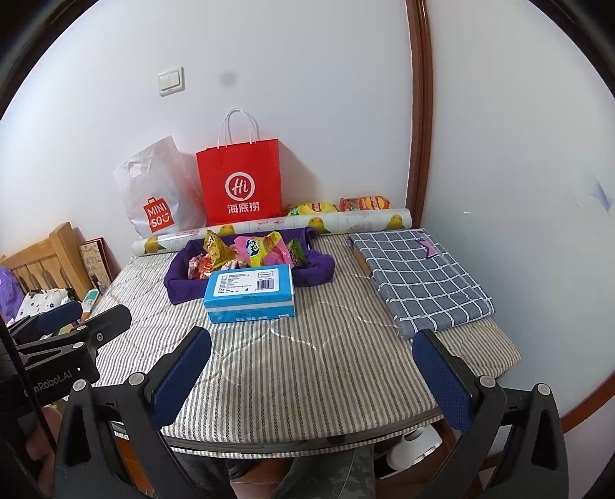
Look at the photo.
Please work out how wide the blue tissue box is. No need to be exact. Tell me briefly. -> The blue tissue box: about 9 centimetres.
Compare the purple fabric basket at pixel <319, 271> with the blue tissue box: which one is closer to the camera? Tell me briefly. -> The blue tissue box is the nearer one.
